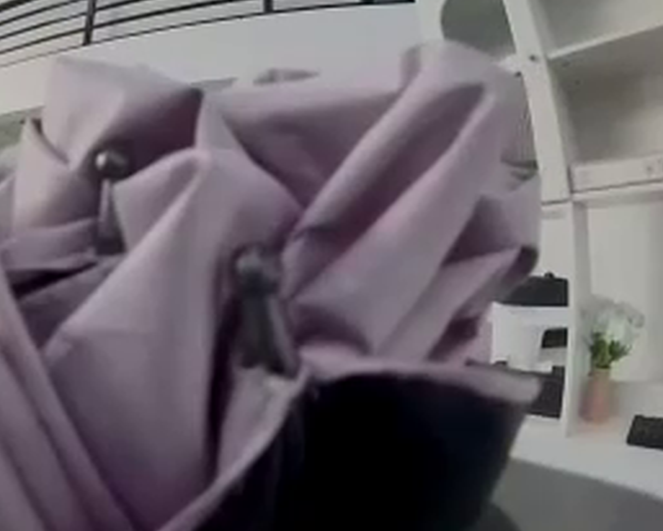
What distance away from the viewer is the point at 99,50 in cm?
226.4

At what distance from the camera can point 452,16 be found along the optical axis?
967mm

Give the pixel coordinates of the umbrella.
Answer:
(217,243)

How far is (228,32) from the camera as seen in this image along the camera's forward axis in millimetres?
2275

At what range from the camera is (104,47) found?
2266 millimetres

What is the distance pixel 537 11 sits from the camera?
0.849 m

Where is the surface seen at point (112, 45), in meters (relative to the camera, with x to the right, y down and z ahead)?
(-1.527, -1.647, 2.264)

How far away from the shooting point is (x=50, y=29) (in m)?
2.439

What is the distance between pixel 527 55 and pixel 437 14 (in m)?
0.295

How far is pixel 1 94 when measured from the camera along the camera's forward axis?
230.8 cm

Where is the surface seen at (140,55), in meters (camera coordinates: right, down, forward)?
(-1.271, -1.502, 2.266)

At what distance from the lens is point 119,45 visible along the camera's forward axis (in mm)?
2265
